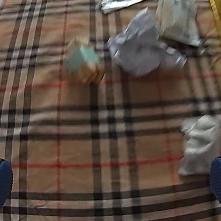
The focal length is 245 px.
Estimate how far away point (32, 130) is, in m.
0.231
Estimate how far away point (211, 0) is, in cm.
31.0
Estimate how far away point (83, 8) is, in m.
0.320
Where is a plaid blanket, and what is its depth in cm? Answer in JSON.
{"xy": [73, 186], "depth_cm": 20.4}
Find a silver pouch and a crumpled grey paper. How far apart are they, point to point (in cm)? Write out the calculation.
Silver pouch: at (174, 13), depth ≈ 28.6 cm
Crumpled grey paper: at (138, 48), depth ≈ 24.4 cm
Gap in the image plane ≈ 7.3 cm
Depth gap = 28.6 - 24.4 = 4.2 cm
Straight-line distance = sqrt(gap in the image plane^2 + depth gap^2) = sqrt(7.3^2 + 4.2^2) = 8.4 cm
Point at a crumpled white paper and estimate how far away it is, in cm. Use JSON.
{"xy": [200, 147], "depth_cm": 20.1}
